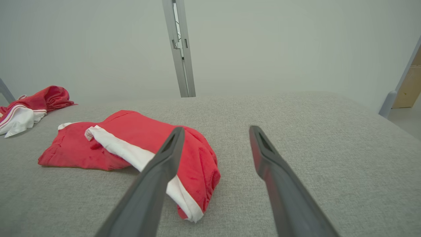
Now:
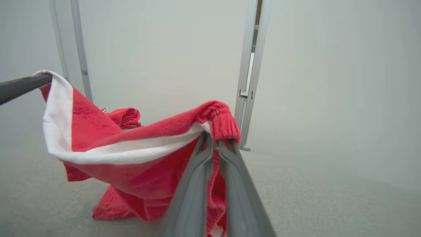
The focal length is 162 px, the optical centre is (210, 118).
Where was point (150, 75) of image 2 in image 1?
[69, 48]
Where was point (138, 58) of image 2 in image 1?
[47, 31]
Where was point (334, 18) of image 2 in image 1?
out of view
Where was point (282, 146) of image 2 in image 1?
[227, 86]
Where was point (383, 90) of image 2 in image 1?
[298, 8]
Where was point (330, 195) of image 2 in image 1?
[258, 105]
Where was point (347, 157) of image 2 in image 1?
[282, 80]
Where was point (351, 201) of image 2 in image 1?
[275, 105]
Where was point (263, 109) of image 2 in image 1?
[201, 54]
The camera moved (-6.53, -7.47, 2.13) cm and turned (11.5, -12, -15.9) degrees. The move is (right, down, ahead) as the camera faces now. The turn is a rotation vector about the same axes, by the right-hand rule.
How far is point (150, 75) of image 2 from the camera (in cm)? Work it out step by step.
Match in image 1: (69, 48)
Lens distortion: too large to triangulate
Estimated depth: about 85.7 cm
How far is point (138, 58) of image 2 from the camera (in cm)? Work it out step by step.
Match in image 1: (47, 31)
Lens distortion: too large to triangulate
Estimated depth: about 85.2 cm
